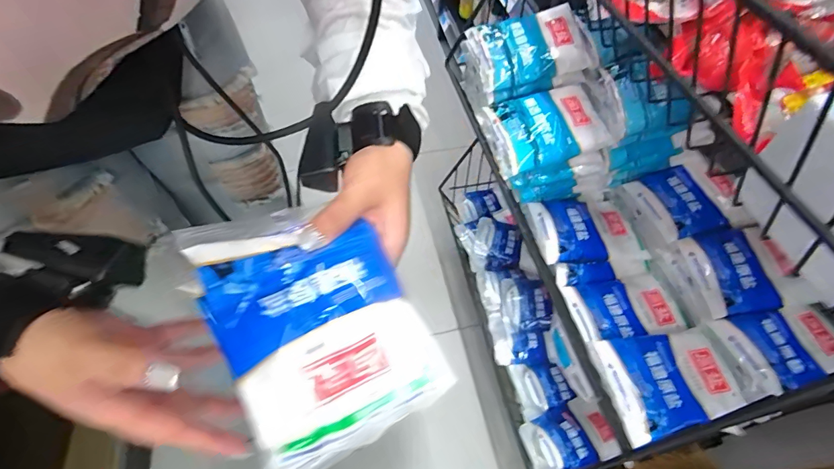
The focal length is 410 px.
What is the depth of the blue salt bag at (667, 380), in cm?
49.0
